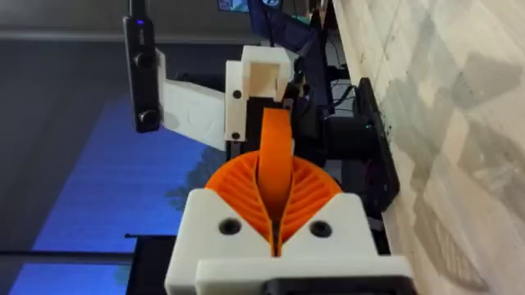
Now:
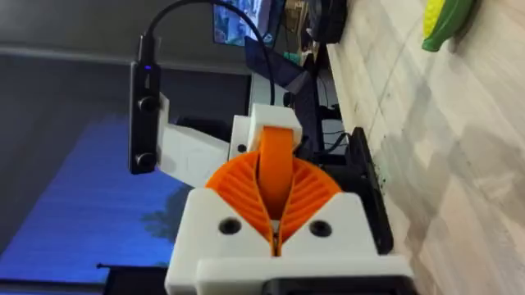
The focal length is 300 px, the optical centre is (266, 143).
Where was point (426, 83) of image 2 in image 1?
[430, 18]
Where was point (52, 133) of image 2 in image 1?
[70, 115]
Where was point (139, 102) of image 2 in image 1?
[136, 59]
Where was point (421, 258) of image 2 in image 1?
[425, 197]
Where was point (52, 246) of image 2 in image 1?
[82, 220]
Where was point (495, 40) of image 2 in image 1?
out of view
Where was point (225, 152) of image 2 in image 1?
[221, 101]
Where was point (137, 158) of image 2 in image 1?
[140, 116]
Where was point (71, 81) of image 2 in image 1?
[83, 62]
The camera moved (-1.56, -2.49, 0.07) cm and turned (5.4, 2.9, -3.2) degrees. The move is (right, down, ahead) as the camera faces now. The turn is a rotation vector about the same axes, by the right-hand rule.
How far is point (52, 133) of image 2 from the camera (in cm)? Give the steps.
Same point in image 1: (70, 115)
Lens distortion: small
With the camera's turn undone = (70, 115) rotated by (-5.4, -2.9, 3.2) degrees = (50, 131)
Parallax in x = 50 − 52 = -2 px, too small to triangulate
Depth ≈ 291.6 cm
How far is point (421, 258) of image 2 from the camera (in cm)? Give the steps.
Same point in image 1: (425, 197)
Lens distortion: small
With the camera's turn undone = (425, 197) rotated by (-5.4, -2.9, 3.2) degrees = (405, 233)
Parallax in y = 233 − 258 = -25 px
Pixels from centre = 233 − 143 = 90 px
Depth = (focal length × move down − pixels from centre × move ahead) ÷ parallax = (300 × (-2.49) − 90 × 0.07) ÷ (-25) = (-747 − 6.3) ÷ (-25) = -753.3 ÷ (-25) = 30.1 cm
